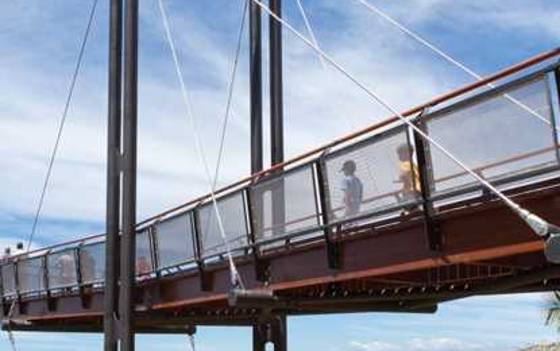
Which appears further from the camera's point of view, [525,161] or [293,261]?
[293,261]

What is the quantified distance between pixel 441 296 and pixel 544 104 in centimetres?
370

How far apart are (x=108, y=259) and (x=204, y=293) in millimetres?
1994

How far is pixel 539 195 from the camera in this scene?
5.85m

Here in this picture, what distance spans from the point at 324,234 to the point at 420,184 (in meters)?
1.62

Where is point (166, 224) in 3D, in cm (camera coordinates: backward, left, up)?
(-1178, 161, -71)

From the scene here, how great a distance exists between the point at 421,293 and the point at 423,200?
227 cm

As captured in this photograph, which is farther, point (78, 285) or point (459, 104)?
point (78, 285)

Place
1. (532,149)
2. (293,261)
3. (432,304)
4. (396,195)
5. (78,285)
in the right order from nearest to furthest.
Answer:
(532,149) → (396,195) → (293,261) → (432,304) → (78,285)

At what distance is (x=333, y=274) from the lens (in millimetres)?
8155

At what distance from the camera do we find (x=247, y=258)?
32.2ft

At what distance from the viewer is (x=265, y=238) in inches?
355

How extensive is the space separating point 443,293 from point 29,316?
11.5m

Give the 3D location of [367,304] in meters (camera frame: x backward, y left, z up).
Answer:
(-9.96, -1.10, -1.61)

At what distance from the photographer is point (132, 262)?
11.9 meters

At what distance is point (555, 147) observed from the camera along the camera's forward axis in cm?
557

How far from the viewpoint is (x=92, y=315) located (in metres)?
14.6

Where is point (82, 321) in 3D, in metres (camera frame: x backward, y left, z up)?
(-16.76, 3.94, -2.96)

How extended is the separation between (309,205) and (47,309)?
32.6 feet

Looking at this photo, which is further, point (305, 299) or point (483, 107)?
point (305, 299)

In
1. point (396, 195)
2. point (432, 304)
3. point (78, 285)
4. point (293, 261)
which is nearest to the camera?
point (396, 195)

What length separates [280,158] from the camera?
45.1 feet

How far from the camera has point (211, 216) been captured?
1049 centimetres
